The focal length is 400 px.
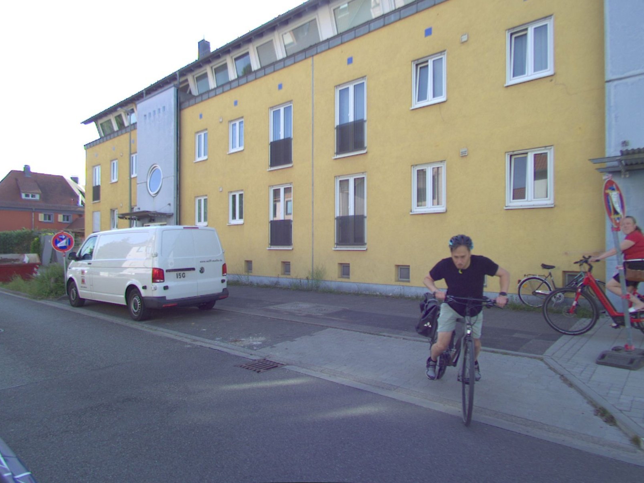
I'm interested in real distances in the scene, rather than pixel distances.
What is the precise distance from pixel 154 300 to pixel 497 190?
7.93 meters

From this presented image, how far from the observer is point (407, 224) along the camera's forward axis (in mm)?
10951

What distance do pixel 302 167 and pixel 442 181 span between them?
192 inches

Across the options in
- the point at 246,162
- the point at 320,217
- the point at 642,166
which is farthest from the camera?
the point at 246,162

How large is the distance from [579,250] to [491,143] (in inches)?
118

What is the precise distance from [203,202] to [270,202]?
4267mm

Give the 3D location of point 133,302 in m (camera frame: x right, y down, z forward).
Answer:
(-3.92, 1.22, 8.18)

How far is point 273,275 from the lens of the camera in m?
14.2

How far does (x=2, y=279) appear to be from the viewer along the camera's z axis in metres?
16.8

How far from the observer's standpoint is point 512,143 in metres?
9.31

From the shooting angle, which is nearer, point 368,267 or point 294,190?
point 368,267

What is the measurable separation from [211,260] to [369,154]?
18.6 feet

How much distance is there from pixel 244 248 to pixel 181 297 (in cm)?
729

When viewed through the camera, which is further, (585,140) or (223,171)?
(223,171)

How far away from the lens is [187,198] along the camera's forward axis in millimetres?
17815

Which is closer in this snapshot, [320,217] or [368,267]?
[368,267]

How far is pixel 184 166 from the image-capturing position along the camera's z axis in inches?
706

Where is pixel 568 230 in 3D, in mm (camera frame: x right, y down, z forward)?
(5182, -224, 8620)

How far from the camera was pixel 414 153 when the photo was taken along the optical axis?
427 inches

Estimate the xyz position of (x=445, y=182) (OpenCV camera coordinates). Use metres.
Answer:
(3.15, -1.47, 10.35)

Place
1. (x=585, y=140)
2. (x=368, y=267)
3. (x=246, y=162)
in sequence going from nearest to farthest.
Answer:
(x=585, y=140) < (x=368, y=267) < (x=246, y=162)

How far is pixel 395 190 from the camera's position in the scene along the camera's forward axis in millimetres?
11197

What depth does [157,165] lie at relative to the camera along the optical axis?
60.9 feet
